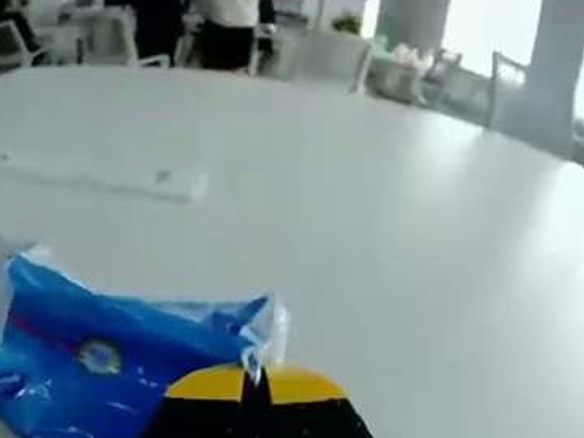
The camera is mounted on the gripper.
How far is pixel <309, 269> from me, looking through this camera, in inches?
9.0 in.
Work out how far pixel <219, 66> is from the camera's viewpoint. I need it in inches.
91.1 in.
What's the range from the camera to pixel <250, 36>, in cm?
224.8 cm.
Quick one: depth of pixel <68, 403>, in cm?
9.8 cm.
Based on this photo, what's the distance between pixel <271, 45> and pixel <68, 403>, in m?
2.853 m.
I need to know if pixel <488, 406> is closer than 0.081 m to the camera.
No.
